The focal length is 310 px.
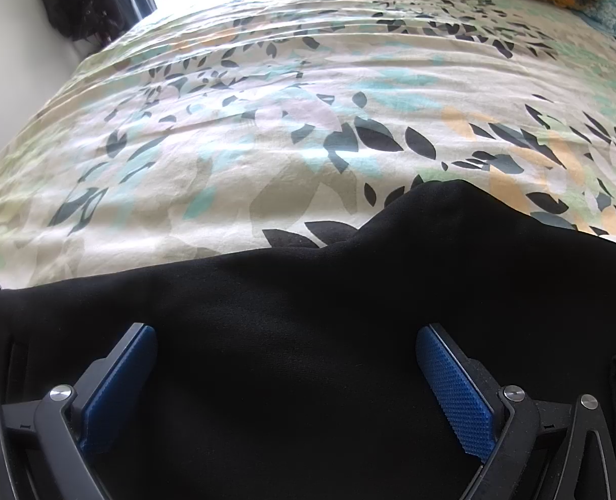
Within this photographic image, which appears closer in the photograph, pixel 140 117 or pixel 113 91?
pixel 140 117

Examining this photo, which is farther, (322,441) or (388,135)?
(388,135)

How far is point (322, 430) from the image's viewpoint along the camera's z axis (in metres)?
0.088

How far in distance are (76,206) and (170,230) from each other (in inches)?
4.64

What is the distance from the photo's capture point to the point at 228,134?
0.210m

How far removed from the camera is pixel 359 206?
15.9 centimetres

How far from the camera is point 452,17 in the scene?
0.374m

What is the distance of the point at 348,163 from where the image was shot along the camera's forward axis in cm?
17.3

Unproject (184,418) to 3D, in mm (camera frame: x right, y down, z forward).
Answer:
(-41, 59, 91)

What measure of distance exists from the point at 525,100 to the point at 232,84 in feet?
0.917

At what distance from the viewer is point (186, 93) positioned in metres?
0.273

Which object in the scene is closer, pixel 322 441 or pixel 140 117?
pixel 322 441

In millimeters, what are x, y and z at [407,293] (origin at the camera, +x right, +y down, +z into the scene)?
(35, 15, 106)

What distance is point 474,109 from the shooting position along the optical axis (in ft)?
0.663

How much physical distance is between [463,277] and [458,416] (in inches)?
2.01

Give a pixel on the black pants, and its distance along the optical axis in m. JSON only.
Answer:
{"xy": [287, 308], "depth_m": 0.106}

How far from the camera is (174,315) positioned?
105mm

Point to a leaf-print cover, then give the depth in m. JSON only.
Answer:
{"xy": [287, 116], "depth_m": 0.214}

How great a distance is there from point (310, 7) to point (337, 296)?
526 mm
